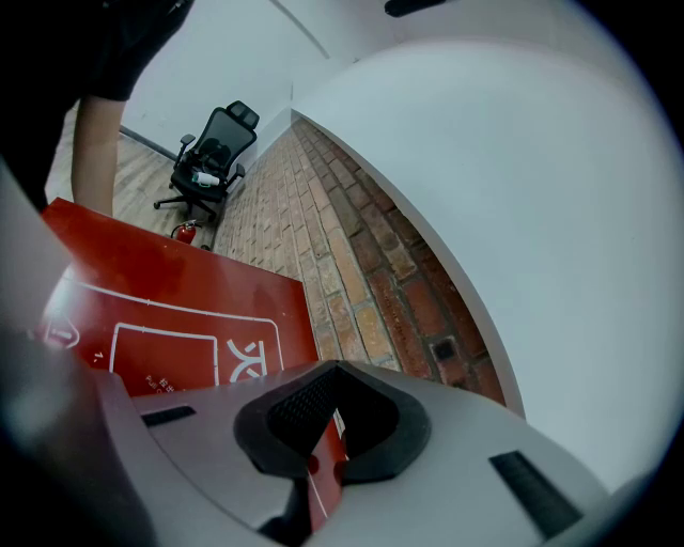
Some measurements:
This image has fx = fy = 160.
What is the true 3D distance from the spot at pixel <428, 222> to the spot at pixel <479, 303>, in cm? 11.1 centimeters
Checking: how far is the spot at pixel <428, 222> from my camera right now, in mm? 178 millimeters
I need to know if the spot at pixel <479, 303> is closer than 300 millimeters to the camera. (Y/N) Y
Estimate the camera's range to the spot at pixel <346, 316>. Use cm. 36.8 centimeters
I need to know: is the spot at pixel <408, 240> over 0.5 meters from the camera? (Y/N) N
